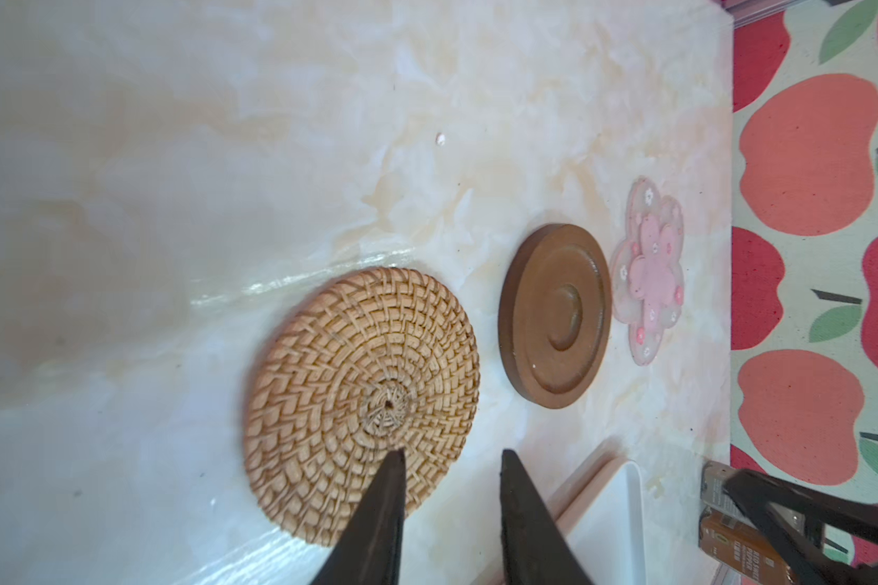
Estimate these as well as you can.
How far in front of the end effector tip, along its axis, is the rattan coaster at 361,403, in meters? Around 0.044 m
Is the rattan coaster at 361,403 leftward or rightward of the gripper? Left
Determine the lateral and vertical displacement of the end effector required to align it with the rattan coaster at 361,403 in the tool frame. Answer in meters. Left by 0.038 m, down by 0.025 m
